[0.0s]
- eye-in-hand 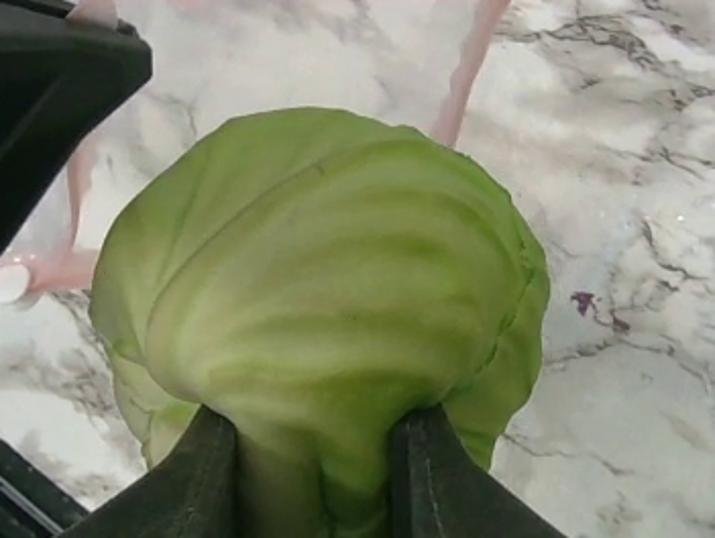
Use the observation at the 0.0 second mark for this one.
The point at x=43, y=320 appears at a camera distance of 435 mm.
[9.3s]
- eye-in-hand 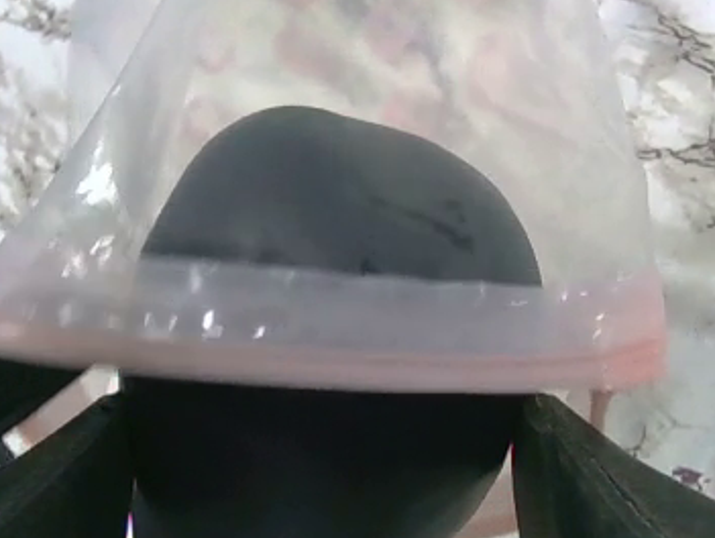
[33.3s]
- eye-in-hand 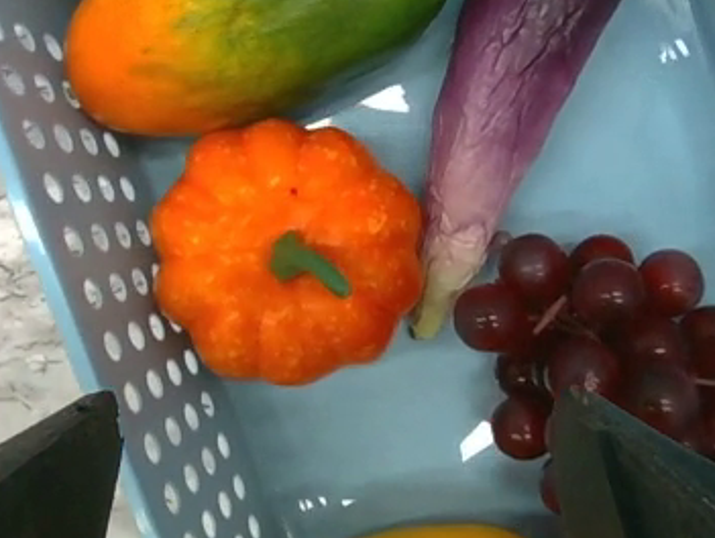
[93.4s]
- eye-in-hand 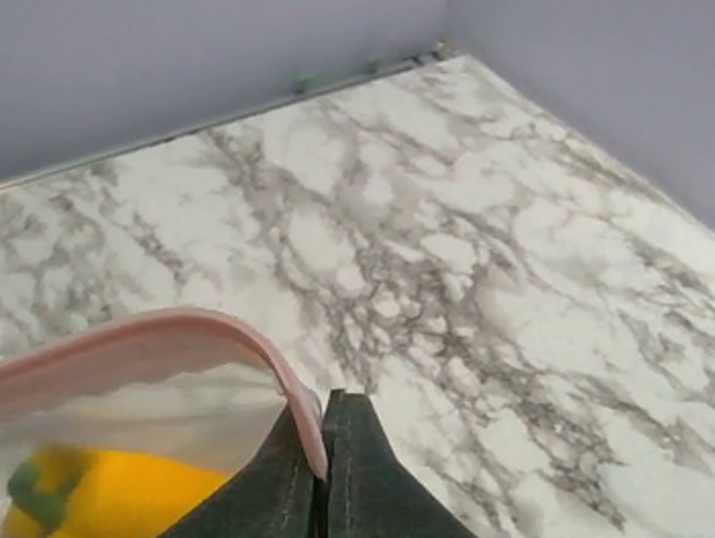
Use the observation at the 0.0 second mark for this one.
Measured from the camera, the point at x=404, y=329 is 119 mm away.
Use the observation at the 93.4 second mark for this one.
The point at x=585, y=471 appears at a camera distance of 581 mm.
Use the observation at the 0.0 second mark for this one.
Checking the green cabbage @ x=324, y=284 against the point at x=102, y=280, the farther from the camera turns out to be the point at x=102, y=280.
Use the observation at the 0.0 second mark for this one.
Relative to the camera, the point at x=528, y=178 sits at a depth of 323 mm.
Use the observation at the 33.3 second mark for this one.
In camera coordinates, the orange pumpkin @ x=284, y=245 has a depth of 216 mm.
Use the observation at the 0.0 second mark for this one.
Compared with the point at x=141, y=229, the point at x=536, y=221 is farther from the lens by 186 mm.
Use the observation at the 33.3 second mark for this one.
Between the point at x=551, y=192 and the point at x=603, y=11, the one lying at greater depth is the point at x=551, y=192.
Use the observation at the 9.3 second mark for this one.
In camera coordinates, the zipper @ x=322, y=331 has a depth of 113 mm.
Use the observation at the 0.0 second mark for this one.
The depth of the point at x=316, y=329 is 117 mm.
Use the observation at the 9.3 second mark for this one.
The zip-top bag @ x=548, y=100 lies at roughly 287 mm from the camera.
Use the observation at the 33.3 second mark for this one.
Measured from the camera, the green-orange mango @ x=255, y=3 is 211 mm away.
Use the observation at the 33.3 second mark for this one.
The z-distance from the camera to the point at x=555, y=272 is 230 mm.
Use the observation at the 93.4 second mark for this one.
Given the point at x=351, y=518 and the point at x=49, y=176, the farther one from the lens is the point at x=49, y=176.
